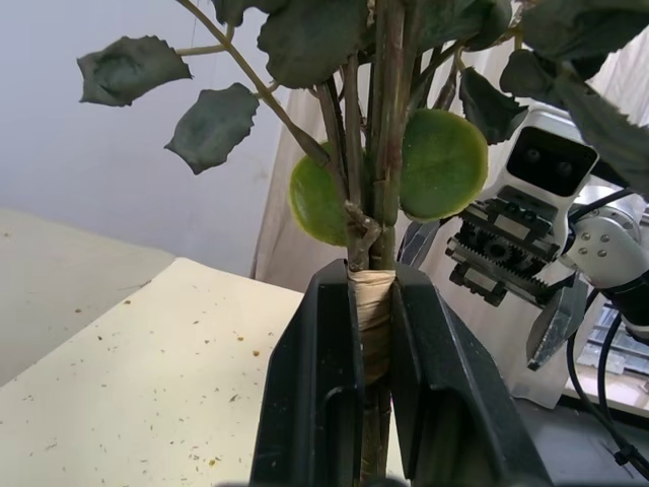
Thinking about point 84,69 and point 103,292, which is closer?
point 84,69

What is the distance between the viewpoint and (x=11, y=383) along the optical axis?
0.314m

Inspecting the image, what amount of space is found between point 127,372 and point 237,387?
0.100 m

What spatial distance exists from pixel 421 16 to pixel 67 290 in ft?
1.632

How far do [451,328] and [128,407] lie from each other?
0.330 meters

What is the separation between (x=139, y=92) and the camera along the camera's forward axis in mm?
122

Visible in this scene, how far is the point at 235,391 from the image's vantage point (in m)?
0.370

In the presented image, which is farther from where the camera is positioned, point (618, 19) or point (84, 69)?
point (84, 69)

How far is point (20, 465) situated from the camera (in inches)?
10.07

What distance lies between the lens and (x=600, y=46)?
0.081 m

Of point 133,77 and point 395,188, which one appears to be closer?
point 395,188

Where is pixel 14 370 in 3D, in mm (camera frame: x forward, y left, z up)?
(325, 256, -104)

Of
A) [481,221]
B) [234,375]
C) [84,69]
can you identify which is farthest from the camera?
[234,375]

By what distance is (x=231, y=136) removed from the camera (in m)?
0.109

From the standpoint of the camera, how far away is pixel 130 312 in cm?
44.6

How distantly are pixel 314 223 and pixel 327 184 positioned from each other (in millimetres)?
11

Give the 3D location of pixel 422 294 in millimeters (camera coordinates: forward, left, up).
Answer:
(80, -20, -10)

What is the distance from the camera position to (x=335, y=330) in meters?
0.072

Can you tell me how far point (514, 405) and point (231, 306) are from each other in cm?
48.1

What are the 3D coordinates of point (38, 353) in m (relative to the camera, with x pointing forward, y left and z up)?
(0.350, 0.254, -0.097)

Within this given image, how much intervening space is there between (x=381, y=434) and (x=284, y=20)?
9.1 centimetres

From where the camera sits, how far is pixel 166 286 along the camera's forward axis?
0.521 m

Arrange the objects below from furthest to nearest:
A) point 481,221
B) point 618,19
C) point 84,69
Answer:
point 481,221 → point 84,69 → point 618,19
